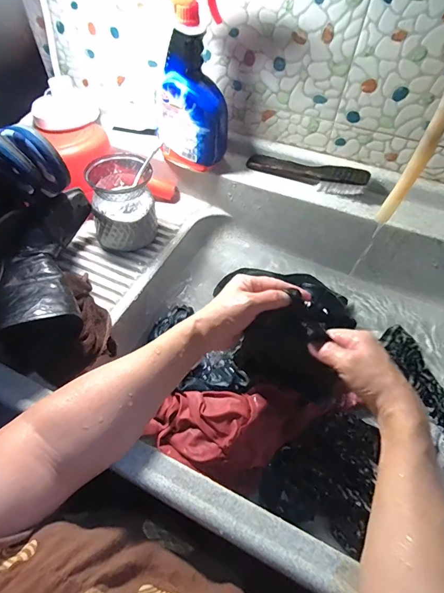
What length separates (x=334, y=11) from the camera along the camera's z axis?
18.44 inches

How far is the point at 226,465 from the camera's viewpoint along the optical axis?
48.6 centimetres

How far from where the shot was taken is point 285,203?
626 millimetres

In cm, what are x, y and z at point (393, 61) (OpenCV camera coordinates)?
(22.1, -30.4, 48.7)

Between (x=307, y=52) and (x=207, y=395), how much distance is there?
50.6 cm

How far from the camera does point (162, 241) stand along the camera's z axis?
626 mm

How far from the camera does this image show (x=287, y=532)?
1.159 feet

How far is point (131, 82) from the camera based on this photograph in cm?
66.5

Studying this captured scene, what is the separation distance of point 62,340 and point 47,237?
0.548 ft

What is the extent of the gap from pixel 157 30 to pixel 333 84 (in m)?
0.288

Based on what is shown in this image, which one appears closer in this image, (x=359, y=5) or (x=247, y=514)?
(x=247, y=514)

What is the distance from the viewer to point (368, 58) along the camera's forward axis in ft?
1.624

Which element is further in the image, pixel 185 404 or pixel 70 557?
pixel 185 404

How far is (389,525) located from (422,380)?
0.315 metres

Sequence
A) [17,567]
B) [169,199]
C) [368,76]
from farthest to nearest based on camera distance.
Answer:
[169,199]
[368,76]
[17,567]

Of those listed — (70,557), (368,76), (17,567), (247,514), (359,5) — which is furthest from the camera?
(368,76)

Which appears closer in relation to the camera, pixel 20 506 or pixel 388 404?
pixel 20 506

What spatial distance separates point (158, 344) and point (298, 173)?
388 mm

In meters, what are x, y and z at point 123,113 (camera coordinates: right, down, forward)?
(-0.198, -0.364, 0.709)

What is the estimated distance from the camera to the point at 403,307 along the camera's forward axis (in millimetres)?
673

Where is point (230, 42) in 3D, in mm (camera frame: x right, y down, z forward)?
(11, -380, 542)

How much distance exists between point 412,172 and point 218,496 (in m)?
0.445

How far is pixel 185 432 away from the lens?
1.690 ft
